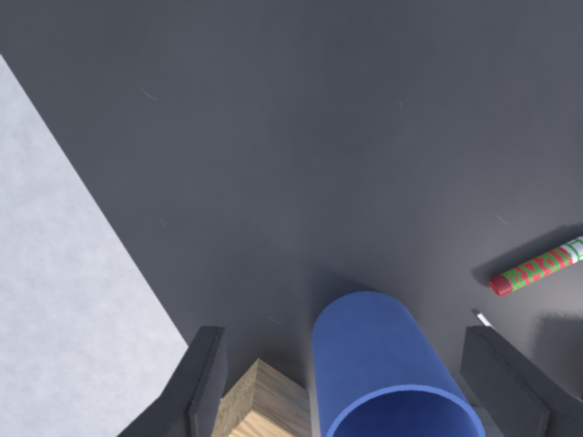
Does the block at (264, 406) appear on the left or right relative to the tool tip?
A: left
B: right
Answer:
A
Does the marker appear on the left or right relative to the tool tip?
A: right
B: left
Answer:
A
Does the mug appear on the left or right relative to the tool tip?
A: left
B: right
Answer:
B
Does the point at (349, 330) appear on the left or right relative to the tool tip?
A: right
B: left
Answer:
A
